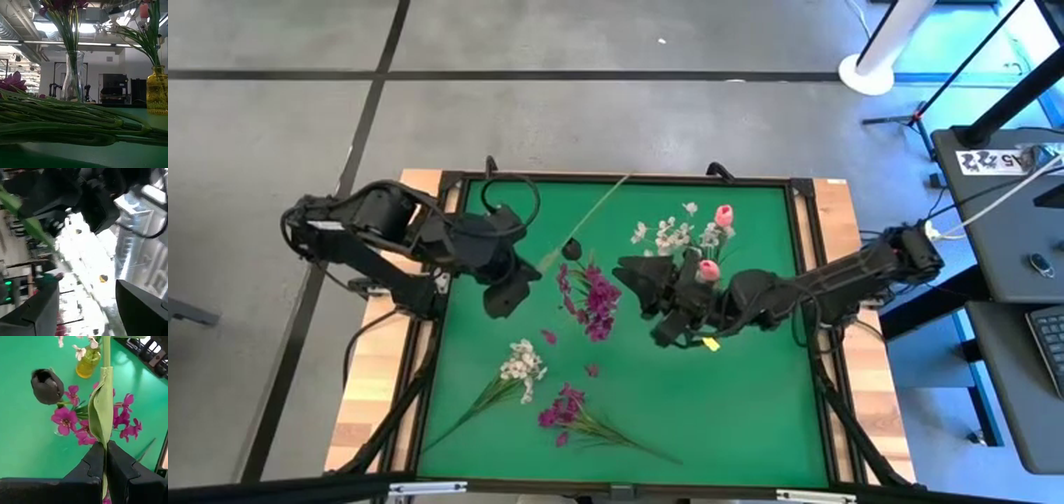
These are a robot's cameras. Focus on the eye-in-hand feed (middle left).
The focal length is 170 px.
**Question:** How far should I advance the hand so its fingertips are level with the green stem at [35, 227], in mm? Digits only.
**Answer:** 119

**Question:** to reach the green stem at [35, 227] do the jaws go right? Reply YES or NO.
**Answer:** NO

